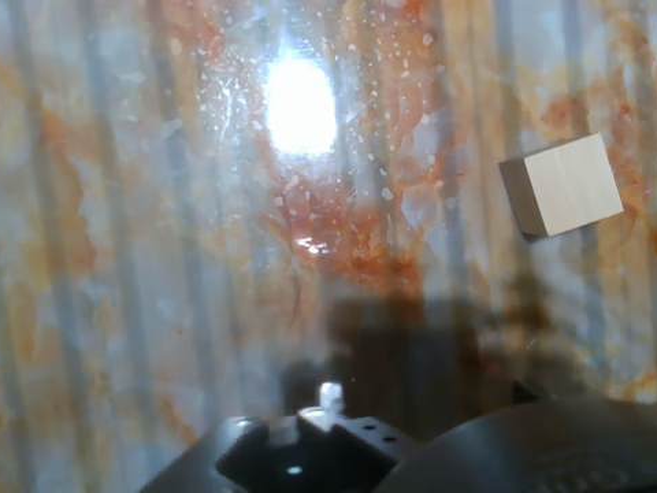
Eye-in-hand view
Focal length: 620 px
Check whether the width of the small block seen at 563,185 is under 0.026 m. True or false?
false

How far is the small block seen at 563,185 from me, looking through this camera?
The distance from the camera to the small block seen at 563,185 is 37.4 cm.

